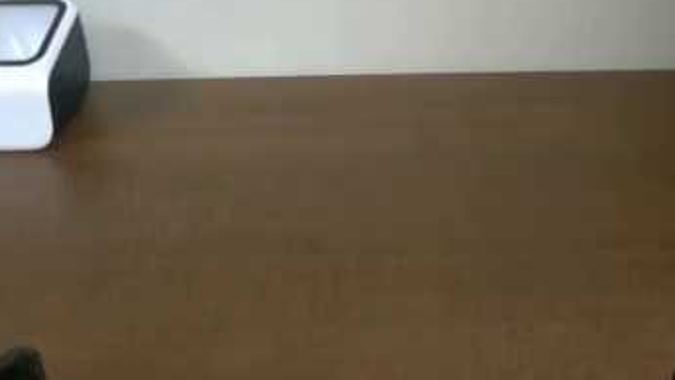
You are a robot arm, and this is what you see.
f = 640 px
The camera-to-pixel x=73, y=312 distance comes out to 35.9 cm.
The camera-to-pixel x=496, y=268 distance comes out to 38.1 cm.
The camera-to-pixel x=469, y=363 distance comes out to 32.3 cm.
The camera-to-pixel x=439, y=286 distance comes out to 37.1 cm.
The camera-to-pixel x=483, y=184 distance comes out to 45.9 cm.
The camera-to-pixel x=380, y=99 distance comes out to 58.0 cm.
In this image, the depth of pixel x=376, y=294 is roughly 36.6 cm.
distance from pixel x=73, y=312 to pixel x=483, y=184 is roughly 27.9 cm
